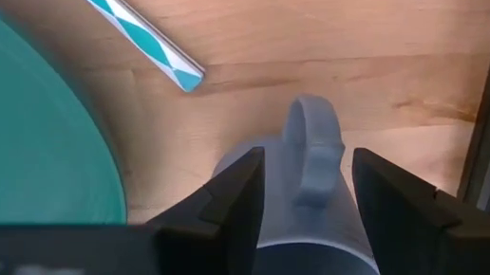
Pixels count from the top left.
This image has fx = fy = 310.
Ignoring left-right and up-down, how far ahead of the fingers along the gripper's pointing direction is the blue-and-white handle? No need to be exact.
6 centimeters

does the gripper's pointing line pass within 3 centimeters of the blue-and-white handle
no

